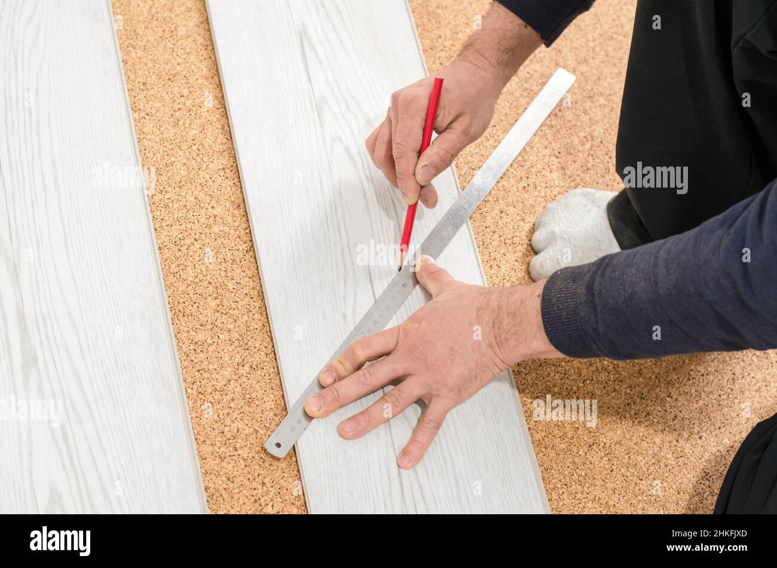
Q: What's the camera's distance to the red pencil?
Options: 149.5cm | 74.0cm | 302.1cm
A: 74.0cm
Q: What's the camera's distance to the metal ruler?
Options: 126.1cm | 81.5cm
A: 81.5cm
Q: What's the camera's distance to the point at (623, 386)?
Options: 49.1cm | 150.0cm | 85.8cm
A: 85.8cm
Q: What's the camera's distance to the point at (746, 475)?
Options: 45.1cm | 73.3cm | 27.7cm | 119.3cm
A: 73.3cm
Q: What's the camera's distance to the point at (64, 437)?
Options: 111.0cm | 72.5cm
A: 72.5cm
